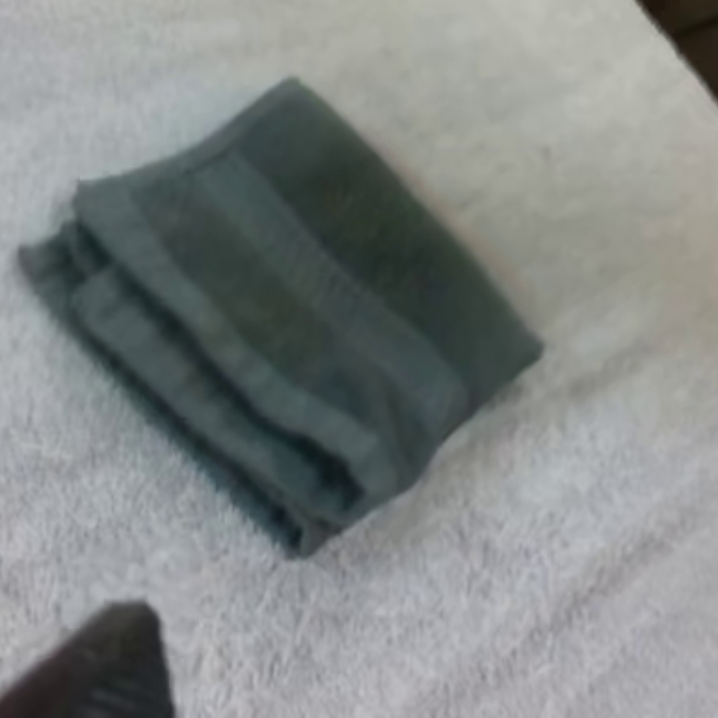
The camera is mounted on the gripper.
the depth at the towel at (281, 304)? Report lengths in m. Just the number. 0.432
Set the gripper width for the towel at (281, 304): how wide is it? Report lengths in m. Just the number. 0.156
